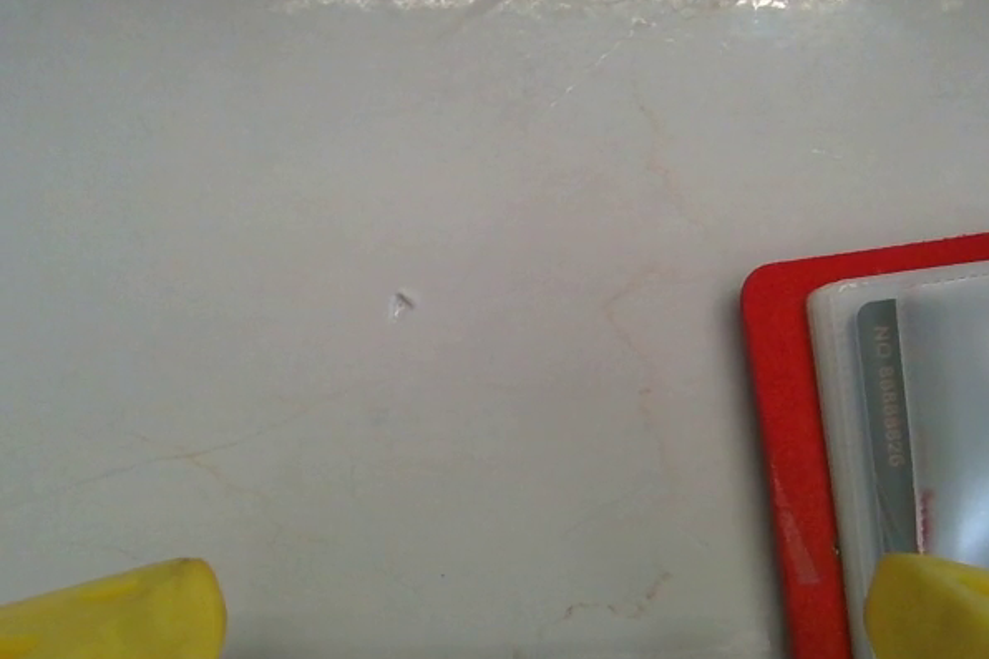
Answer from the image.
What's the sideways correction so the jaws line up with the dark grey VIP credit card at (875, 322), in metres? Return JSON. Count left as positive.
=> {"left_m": -0.063}
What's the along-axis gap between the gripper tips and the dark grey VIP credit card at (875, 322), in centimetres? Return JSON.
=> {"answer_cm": 4.4}
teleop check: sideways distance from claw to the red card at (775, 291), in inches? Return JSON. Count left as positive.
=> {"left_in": -1.8}
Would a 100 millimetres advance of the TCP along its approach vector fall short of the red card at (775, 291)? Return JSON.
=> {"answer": false}
